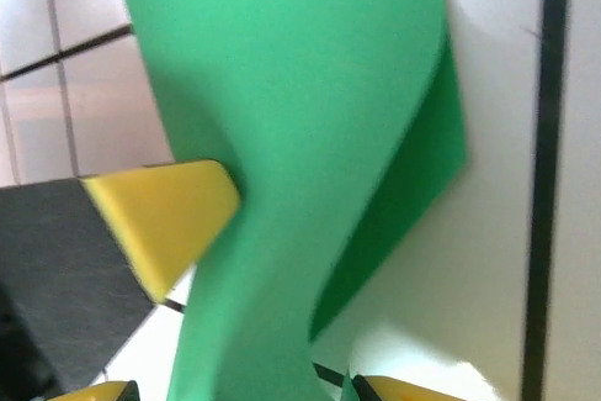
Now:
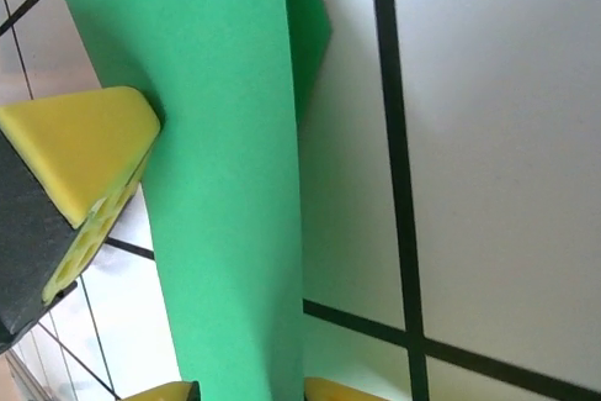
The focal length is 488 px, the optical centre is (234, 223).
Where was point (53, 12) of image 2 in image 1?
[116, 59]
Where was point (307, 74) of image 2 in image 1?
[429, 190]
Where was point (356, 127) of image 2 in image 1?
[480, 250]
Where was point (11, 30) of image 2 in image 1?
[58, 65]
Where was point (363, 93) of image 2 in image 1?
[495, 221]
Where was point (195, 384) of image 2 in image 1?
on the gripper
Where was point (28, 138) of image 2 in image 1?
[121, 208]
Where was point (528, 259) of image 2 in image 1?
out of view
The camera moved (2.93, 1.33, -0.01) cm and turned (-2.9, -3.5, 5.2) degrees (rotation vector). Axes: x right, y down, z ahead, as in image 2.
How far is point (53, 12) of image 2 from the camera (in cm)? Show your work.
In image 1: (116, 59)
Lens distortion: small
Without the rotation = (116, 59) rotated by (2.9, 3.5, -5.2) degrees = (130, 44)
Shift in x = 130 − 53 = 77 px
Pixels from centre = 130 − 234 = -104 px
Depth = (focal length × move right − pixels from centre × move ahead) / shift = (488 × 2.93 − (-104) × (-0.01)) / 77 = (1429.84 − 1.04) / 77 = 1428.8 / 77 = 18.6 cm
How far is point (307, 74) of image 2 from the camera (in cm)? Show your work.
In image 1: (429, 190)
Lens distortion: small
Without the rotation = (429, 190) rotated by (2.9, 3.5, -5.2) degrees = (461, 144)
Shift in x = 461 − 307 = 154 px
Pixels from centre = 461 − 234 = 227 px
Depth = (focal length × move right − pixels from centre × move ahead) / shift = (488 × 2.93 − 227 × (-0.01)) / 154 = (1429.84 − (-2.27)) / 154 = 1432.11 / 154 = 9.3 cm
